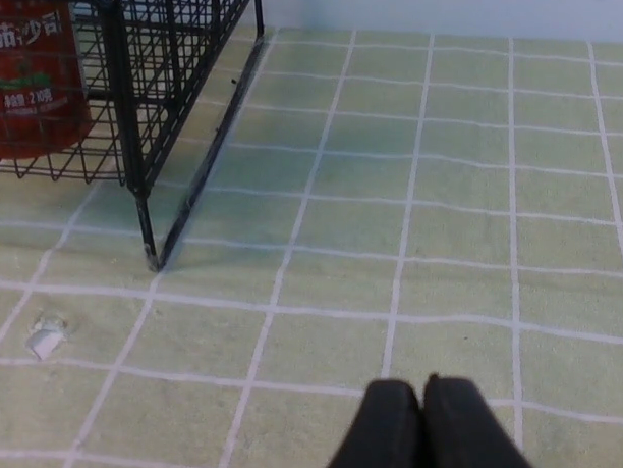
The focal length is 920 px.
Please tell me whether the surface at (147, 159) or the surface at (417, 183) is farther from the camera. surface at (417, 183)
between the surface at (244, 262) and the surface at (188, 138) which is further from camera surface at (188, 138)
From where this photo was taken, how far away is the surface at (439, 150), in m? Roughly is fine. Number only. 0.48
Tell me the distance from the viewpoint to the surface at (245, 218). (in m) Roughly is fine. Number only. 0.43
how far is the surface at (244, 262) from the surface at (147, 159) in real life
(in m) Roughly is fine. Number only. 0.06
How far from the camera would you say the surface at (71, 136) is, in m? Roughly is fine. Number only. 0.40
